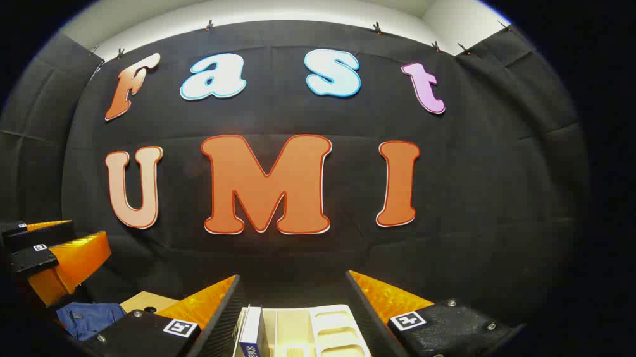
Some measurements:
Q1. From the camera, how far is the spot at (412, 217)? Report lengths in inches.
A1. 26.7 inches

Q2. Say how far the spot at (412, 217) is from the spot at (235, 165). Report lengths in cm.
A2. 62.8 centimetres

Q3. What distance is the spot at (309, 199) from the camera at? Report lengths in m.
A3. 0.584 metres

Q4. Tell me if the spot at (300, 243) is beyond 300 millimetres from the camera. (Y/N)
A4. Y

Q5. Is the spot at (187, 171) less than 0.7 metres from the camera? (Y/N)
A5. Y

